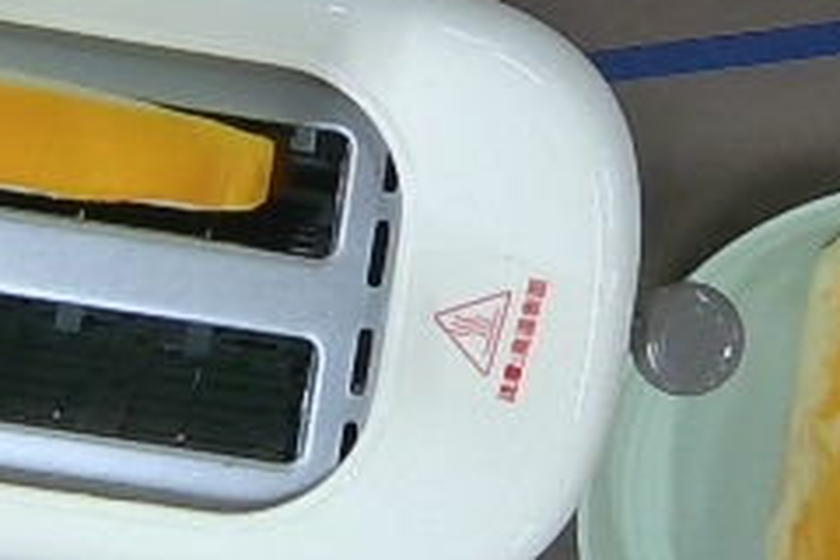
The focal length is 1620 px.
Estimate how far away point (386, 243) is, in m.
0.321
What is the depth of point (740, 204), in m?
0.488
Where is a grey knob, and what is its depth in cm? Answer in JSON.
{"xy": [687, 344], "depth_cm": 34.3}
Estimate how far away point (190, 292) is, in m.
0.319
